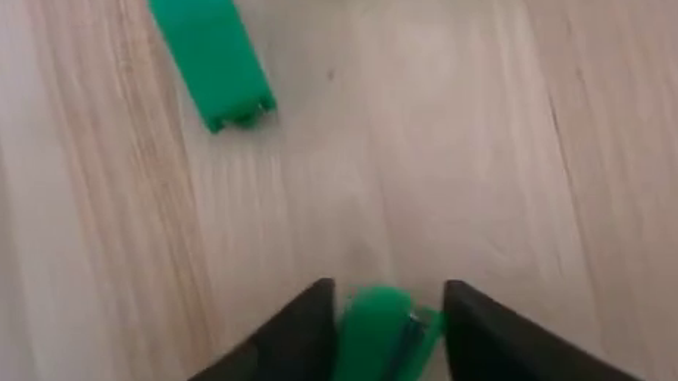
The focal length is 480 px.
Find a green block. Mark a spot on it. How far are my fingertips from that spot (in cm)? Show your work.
Where the fingertips would meet: at (397, 304), depth ≈ 10.9 cm
Green block: at (193, 8), depth ≈ 10.5 cm
Ahead = object depth - fingertip depth = 10.5 - 10.9 = -0.4 cm
Right of the fingertips ≈ -4.6 cm
Down from the fingertips ≈ -6.6 cm
Total distance = √(ahead² + right² + down²) = √((-0.4)² + (-4.6)² + (-6.6)²) = 8.1 cm
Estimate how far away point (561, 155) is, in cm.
12.3
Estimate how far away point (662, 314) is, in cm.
12.0
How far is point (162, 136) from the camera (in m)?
0.122
